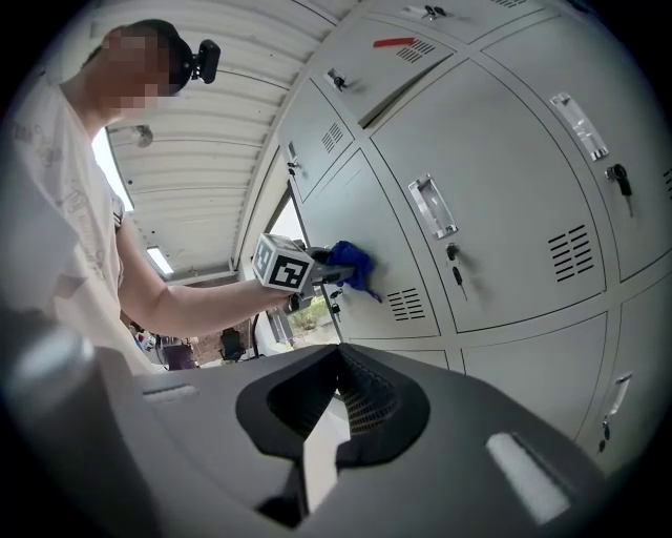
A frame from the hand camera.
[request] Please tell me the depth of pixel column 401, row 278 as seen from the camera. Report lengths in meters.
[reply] 0.291
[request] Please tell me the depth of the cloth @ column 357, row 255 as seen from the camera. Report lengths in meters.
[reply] 0.319
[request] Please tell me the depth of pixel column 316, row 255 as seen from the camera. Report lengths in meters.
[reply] 0.333
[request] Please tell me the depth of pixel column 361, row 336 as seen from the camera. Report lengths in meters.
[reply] 0.397
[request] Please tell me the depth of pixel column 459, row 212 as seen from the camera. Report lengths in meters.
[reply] 0.198
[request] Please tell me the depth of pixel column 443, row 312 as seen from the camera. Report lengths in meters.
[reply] 0.239
